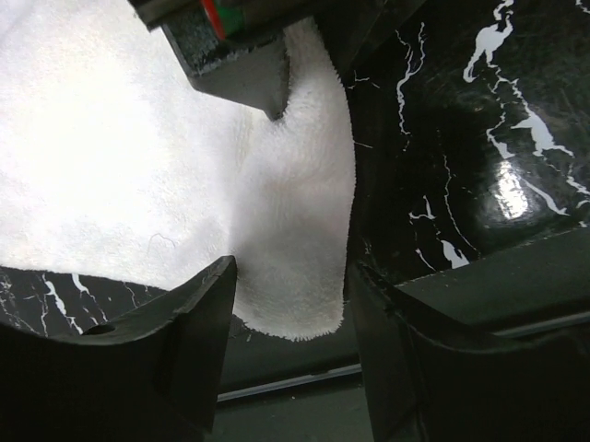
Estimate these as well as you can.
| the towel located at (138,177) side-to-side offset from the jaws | left by 8.1 cm |
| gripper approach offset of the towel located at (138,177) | 5.8 cm |
